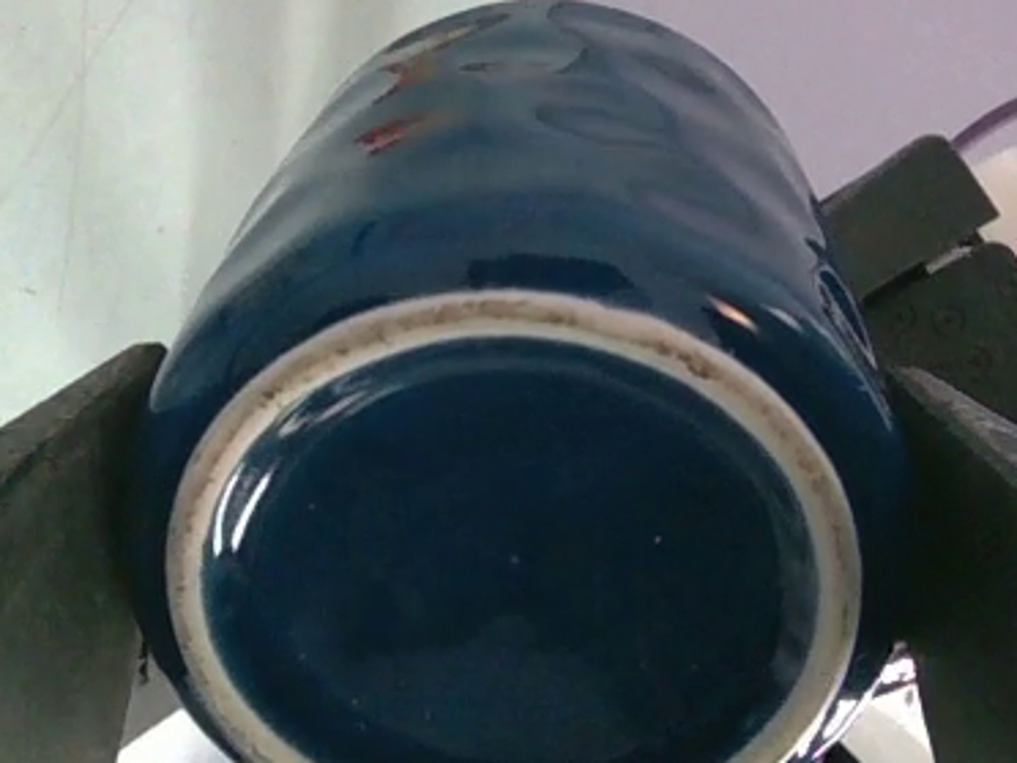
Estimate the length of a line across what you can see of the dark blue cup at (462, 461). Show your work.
Real size ≈ 7.4 cm
Edges: (133, 567), (862, 334)
Size in pixels = √((862 - 133)² + (567 - 334)²) = 765 px
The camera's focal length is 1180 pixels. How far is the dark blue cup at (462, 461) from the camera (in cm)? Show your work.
Distance = focal length × real size / size in pixels = 1180 × 7.4 / 765 = 11.4 cm
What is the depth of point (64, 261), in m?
0.52
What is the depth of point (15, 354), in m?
0.51
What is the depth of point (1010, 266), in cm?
23.7
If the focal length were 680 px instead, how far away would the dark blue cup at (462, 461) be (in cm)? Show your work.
Distance = focal length × real size / size in pixels = 680 × 7.4 / 765 = 6.6 cm
